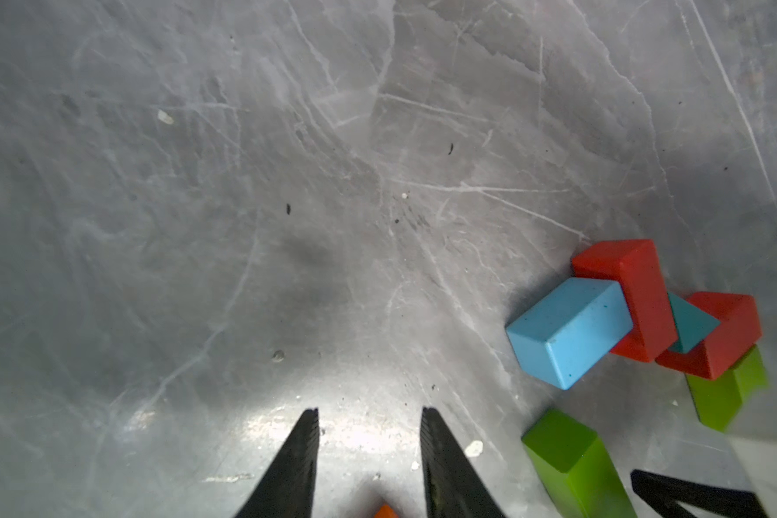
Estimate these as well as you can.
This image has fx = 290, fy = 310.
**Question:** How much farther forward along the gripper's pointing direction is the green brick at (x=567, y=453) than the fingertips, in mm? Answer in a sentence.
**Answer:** The forward offset of the green brick at (x=567, y=453) from the gripper's fingertips along the gripper's pointing direction is 32 mm.

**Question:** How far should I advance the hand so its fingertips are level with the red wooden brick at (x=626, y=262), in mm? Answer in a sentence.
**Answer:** The axial distance from the jaws to the red wooden brick at (x=626, y=262) is 77 mm.

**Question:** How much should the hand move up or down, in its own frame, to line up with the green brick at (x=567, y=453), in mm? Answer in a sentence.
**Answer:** The up/down move of the end effector in its own frame that lines it up with the green brick at (x=567, y=453) is 69 mm down.

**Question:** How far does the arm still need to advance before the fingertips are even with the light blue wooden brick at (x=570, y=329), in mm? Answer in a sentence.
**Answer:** Along where the gripper points, the separation between its tips and the light blue wooden brick at (x=570, y=329) is 53 mm.

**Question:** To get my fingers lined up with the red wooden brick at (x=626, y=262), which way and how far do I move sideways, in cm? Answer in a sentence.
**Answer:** The arm's lateral step to align the jaws with the red wooden brick at (x=626, y=262) is 13.3 cm to the right.

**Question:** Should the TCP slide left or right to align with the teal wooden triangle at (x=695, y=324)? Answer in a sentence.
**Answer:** To reach the teal wooden triangle at (x=695, y=324), the hand has to go right.

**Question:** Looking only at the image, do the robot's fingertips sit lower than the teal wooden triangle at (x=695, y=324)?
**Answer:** Yes.

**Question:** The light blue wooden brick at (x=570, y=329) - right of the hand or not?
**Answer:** Yes

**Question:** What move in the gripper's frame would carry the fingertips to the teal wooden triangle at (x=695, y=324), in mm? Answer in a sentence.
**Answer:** In the end effector's frame, the offset from the fingertips to the teal wooden triangle at (x=695, y=324) is 191 mm to the right, 26 mm down and 78 mm forward.

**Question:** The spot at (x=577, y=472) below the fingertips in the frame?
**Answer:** Yes.

